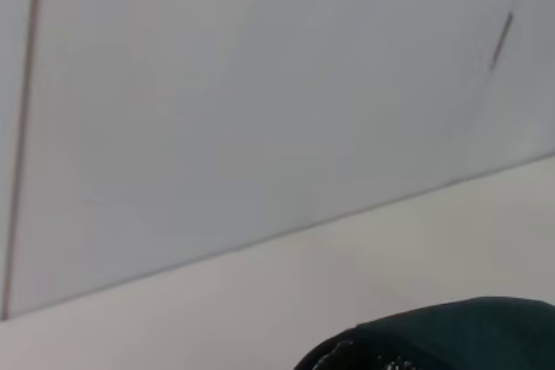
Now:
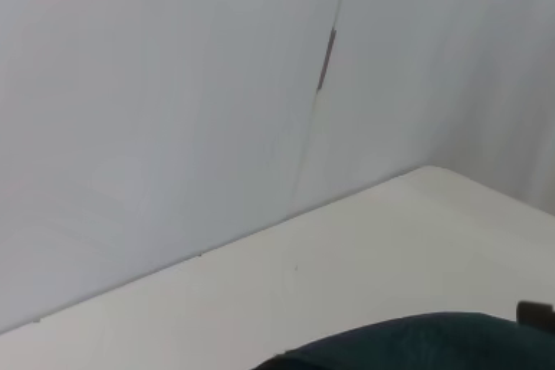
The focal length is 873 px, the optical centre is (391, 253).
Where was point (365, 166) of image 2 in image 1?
[523, 142]
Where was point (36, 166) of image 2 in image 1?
[253, 119]
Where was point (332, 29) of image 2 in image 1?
[510, 12]
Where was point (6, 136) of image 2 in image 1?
[235, 92]
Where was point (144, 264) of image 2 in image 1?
[324, 212]
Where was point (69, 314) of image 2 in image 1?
[262, 248]
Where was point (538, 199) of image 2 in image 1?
out of view
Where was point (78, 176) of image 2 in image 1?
[283, 131]
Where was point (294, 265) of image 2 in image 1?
[451, 227]
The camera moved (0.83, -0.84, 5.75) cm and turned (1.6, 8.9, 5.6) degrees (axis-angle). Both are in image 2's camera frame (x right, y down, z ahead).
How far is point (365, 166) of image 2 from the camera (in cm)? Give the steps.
Same point in image 1: (523, 142)
Lens distortion: small
Corrected for the turn = (523, 142) rotated by (-1.6, -8.9, -5.6) degrees = (376, 162)
Parallax in x = 376 − 365 = 11 px
Pixels from centre = 376 − 391 = -15 px
Depth = (focal length × move right − pixels from centre × move ahead) ÷ parallax = (873 × 0.83 − (-15) × 5.75) ÷ 11 = (724.59 − (-86.25)) ÷ 11 = 810.84 ÷ 11 = 73.7 cm
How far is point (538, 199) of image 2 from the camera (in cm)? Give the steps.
Same point in image 1: out of view, so can't triangulate
Estimated depth ≈ 142.9 cm
